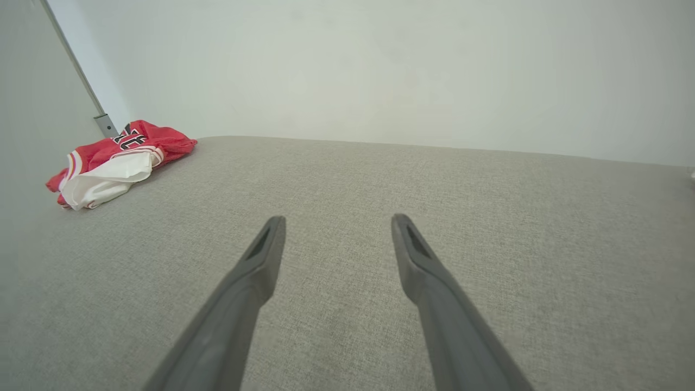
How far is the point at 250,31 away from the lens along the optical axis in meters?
0.617

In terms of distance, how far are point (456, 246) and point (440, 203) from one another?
0.061m

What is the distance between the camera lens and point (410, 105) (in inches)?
21.97

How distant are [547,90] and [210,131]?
87.1cm

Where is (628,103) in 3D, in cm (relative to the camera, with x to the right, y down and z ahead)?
(46.1, -18.5, 41.3)

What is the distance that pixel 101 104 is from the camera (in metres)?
0.902

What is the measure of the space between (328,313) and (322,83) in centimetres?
56.8

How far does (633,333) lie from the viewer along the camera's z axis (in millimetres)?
147

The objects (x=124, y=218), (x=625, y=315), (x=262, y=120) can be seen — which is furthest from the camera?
(x=262, y=120)

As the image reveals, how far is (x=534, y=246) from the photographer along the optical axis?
20.6cm

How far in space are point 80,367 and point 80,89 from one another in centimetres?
110.2

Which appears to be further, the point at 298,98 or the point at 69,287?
the point at 298,98

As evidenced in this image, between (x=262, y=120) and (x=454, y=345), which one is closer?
(x=454, y=345)

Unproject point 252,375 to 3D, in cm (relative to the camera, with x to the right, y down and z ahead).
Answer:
(-5.9, 9.8, 15.9)

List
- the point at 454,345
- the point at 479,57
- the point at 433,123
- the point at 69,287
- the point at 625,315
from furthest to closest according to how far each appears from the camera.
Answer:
the point at 433,123 > the point at 479,57 > the point at 69,287 > the point at 625,315 > the point at 454,345

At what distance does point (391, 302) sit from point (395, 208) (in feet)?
0.350

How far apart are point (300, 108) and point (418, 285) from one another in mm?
668

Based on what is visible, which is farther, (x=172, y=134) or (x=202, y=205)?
(x=172, y=134)

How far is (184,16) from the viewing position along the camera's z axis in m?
0.663

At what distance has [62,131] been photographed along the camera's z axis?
82.1 cm

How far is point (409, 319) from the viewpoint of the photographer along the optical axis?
0.568ft

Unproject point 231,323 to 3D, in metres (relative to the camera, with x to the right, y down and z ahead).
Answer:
(-0.030, 0.028, 0.068)

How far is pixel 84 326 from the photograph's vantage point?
209 mm
